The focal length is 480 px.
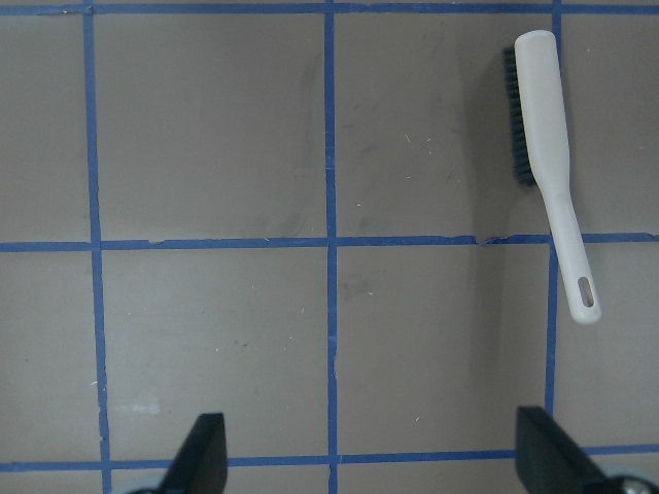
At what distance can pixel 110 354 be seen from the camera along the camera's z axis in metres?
0.51

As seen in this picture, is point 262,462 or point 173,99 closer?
point 173,99

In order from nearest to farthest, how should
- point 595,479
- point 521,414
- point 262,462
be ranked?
point 595,479 < point 521,414 < point 262,462

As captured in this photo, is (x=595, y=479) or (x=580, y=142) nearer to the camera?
(x=595, y=479)

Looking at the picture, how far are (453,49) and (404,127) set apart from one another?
9.3 cm

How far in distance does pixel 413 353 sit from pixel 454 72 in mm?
298

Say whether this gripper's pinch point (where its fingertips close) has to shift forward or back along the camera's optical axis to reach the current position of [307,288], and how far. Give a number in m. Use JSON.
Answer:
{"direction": "forward", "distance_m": 0.345}

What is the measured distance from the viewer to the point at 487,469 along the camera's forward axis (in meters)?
0.53

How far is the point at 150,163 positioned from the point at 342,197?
0.20m

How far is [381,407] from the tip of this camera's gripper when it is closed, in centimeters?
38.0

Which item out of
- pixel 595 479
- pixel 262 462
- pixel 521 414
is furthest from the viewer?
pixel 262 462

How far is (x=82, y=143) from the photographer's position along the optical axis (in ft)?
1.59

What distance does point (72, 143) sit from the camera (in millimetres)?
484

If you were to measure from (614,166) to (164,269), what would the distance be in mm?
487

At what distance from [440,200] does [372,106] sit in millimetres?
120

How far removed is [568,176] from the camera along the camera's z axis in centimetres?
45.5

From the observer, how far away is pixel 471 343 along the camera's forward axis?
0.52 m

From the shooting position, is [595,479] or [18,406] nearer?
[595,479]

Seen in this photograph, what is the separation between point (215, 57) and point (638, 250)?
0.49 meters

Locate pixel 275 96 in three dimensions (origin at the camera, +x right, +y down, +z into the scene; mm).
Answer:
(-56, -156, 487)

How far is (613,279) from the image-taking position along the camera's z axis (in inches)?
20.32

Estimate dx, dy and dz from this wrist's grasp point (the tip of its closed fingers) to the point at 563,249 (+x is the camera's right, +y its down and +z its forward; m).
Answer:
(0.202, -0.057, 0.279)

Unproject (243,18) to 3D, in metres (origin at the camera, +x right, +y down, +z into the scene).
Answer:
(-0.088, -0.232, 0.479)

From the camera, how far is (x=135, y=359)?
506mm

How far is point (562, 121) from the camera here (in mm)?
452

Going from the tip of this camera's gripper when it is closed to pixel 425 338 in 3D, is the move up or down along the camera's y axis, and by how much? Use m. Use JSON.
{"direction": "down", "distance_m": 0.038}

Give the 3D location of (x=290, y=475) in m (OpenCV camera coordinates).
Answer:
(-0.044, 0.249, 0.523)
